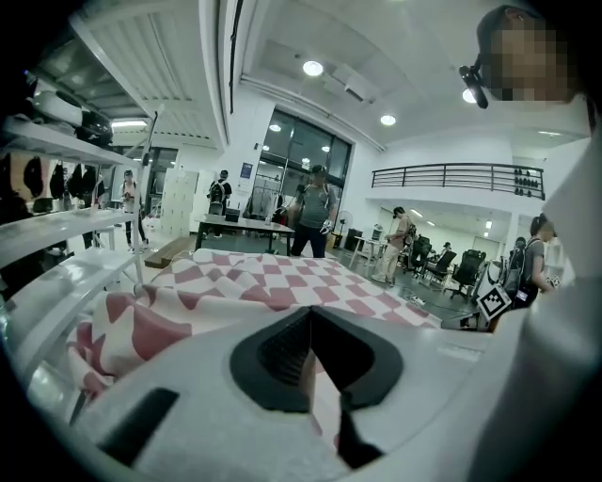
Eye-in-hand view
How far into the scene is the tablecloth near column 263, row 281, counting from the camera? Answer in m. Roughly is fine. About 0.4 meters
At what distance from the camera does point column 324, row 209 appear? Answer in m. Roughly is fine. About 1.8 meters
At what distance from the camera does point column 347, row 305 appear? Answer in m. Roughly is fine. About 0.4 meters
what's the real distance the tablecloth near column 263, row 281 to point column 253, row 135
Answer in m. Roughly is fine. About 4.8 meters
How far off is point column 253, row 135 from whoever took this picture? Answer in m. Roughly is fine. About 3.6 meters
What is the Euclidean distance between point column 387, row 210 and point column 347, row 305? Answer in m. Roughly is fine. About 7.1 meters
